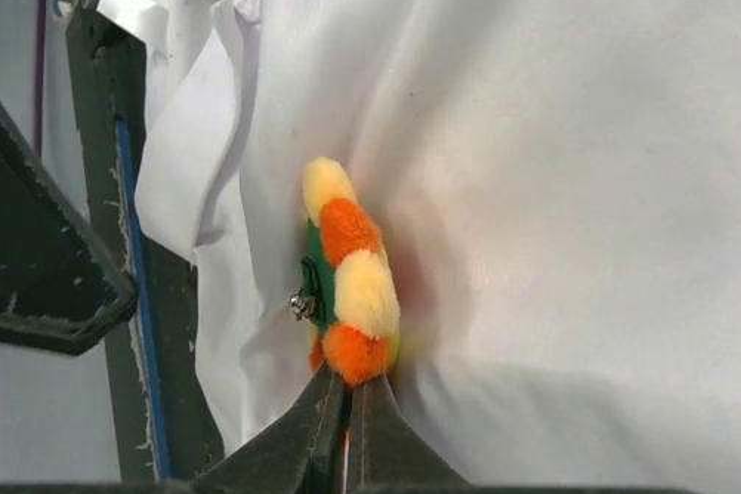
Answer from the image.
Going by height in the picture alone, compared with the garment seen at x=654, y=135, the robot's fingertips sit lower.
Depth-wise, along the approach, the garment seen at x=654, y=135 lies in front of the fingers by 1.6 cm.
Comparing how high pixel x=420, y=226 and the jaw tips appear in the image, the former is higher.
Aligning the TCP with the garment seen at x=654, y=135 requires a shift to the right.
